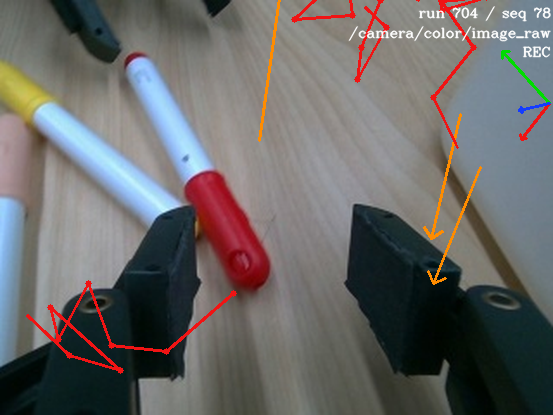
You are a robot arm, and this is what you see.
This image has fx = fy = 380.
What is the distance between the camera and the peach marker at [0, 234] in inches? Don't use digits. Five inches.
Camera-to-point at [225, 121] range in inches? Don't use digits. Seven inches.
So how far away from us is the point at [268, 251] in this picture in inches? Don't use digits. Six inches.
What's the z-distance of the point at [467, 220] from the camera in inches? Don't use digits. Seven inches.
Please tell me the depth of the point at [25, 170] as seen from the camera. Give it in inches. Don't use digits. Six inches.
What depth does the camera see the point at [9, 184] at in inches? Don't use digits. Five inches.
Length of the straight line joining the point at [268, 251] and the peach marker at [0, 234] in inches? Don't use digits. Four inches.
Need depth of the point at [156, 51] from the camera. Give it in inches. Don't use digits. Eight inches.
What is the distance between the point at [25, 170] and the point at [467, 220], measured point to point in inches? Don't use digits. Seven inches.
